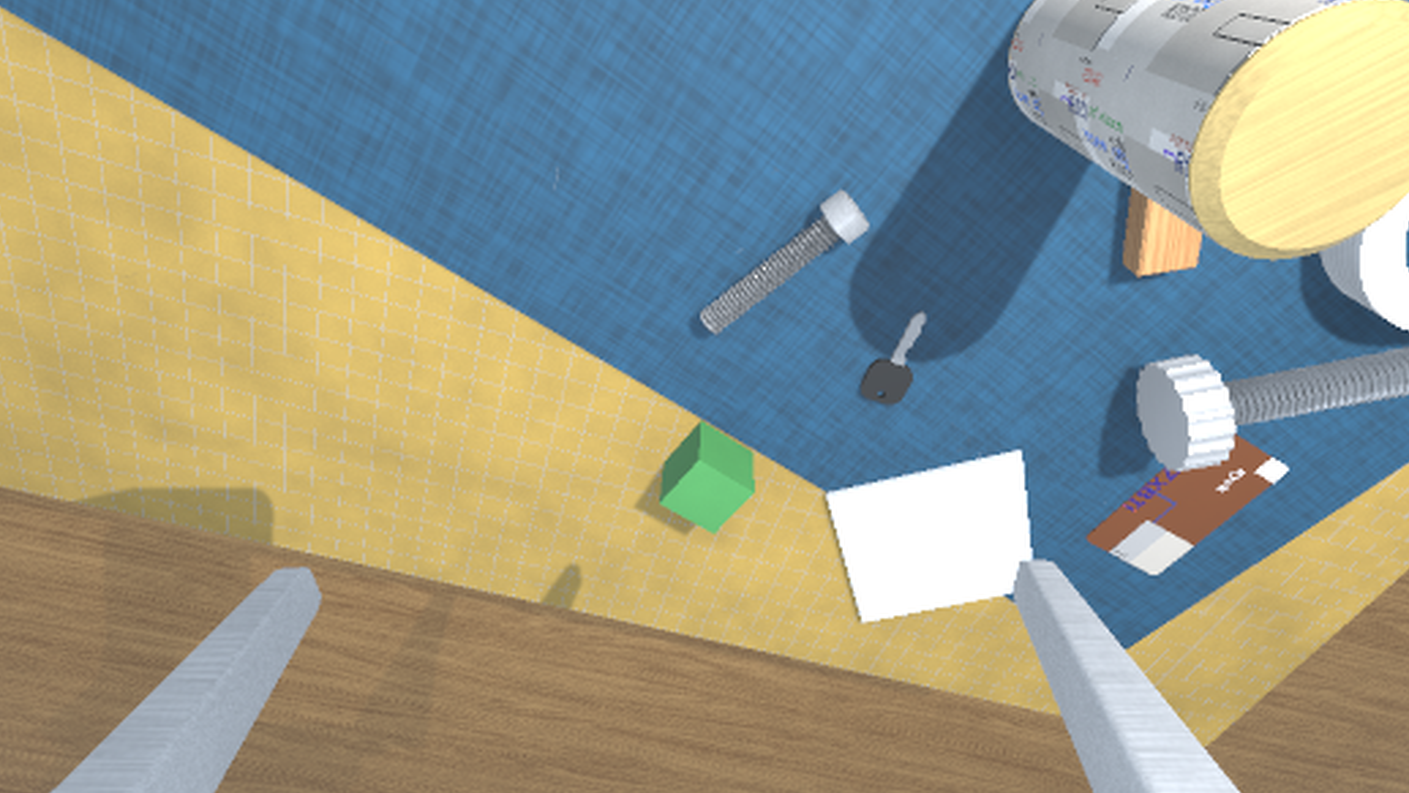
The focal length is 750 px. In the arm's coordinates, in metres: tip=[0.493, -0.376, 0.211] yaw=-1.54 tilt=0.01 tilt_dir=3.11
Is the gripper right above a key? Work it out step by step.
Key: pixel (892, 369)
Spot straight below the gripper: (703, 177)
Error right in the picture ≈ 0.082 m
Error up in the picture ≈ -0.085 m
Picture right, in the arm's axes = (cos(yaw), sin(yaw)) = (cos(-1.54), sin(-1.54)) = (0.031, -1.000)
Picture up, in the arm's axes = (-sin(yaw), cos(yaw)) = (1.000, 0.031)
Move = error right × picture right + error up × picture up = 0.082 × (0.031, -1.000) + (-0.085) × (1.000, 0.031) = (-0.082, -0.085) m
Target = tip + move = (0.493, -0.376) + (-0.082, -0.085) = (0.411, -0.461) m
Length of the move = √((-0.082)² + (-0.085)²) = 0.118 m
Lined up (within 0.02 m)? 0.118 ≥ 0.02, so no
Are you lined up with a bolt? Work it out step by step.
Bolt: pixel (788, 260)
Spot straight below the gripper: (703, 177)
Error right in the picture ≈ 0.033 m
Error up in the picture ≈ -0.028 m
Picture right, in the arm's axes = (cos(yaw), sin(yaw)) = (cos(-1.54), sin(-1.54)) = (0.031, -1.000)
Picture up, in the arm's axes = (-sin(yaw), cos(yaw)) = (1.000, 0.031)
Move = error right × picture right + error up × picture up = 0.033 × (0.031, -1.000) + (-0.028) × (1.000, 0.031) = (-0.027, -0.034) m
Target = tip + move = (0.493, -0.376) + (-0.027, -0.034) = (0.466, -0.410) m
Length of the move = √((-0.027)² + (-0.034)²) = 0.043 m
Lined up (within 0.02 m)? 0.043 ≥ 0.02, so no
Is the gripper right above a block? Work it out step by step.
Block: pixel (707, 478)
Spot straight below the gripper: (703, 177)
Error right in the picture ≈ -0.001 m
Error up in the picture ≈ -0.124 m
Picture right, in the arm's axes = (cos(yaw), sin(yaw)) = (cos(-1.54), sin(-1.54)) = (0.031, -1.000)
Picture up, in the arm's axes = (-sin(yaw), cos(yaw)) = (1.000, 0.031)
Move = error right × picture right + error up × picture up = -0.001 × (0.031, -1.000) + (-0.124) × (1.000, 0.031) = (-0.124, -0.003) m
Target = tip + move = (0.493, -0.376) + (-0.124, -0.003) = (0.369, -0.379) m
Length of the move = √((-0.124)² + (-0.003)²) = 0.124 m
Lined up (within 0.02 m)? 0.124 ≥ 0.02, so no
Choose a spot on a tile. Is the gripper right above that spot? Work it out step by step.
Tile: pixel (933, 535)
Spot straight below the gripper: (703, 177)
Error right in the picture ≈ 0.114 m
Error up in the picture ≈ -0.184 m
Picture right, in the arm's axes = (cos(yaw), sin(yaw)) = (cos(-1.54), sin(-1.54)) = (0.031, -1.000)
Picture up, in the arm's axes = (-sin(yaw), cos(yaw)) = (1.000, 0.031)
Move = error right × picture right + error up × picture up = 0.114 × (0.031, -1.000) + (-0.184) × (1.000, 0.031) = (-0.180, -0.120) m
Target = tip + move = (0.493, -0.376) + (-0.180, -0.120) = (0.313, -0.496) m
Length of the move = √((-0.180)² + (-0.120)²) = 0.216 m
Lined up (within 0.02 m)? 0.216 ≥ 0.02, so no
